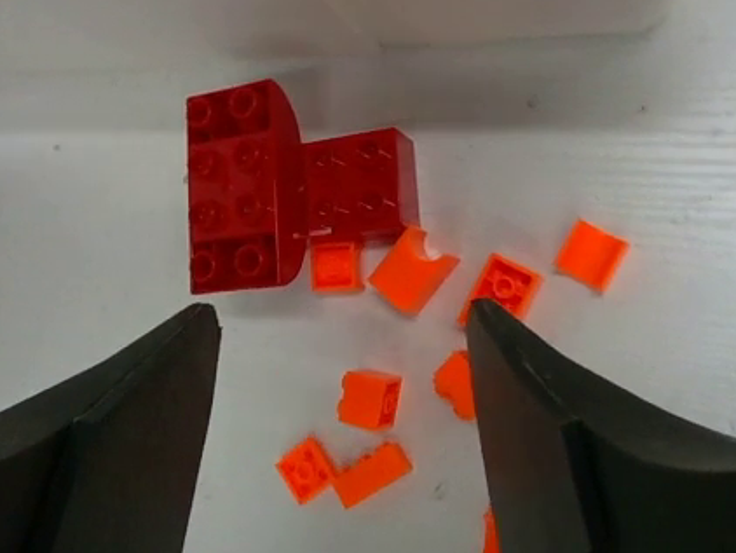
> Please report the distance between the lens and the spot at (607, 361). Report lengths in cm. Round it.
~20 centimetres.
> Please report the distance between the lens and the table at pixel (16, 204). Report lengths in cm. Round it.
~29 centimetres.
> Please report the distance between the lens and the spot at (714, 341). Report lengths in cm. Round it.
~19 centimetres.
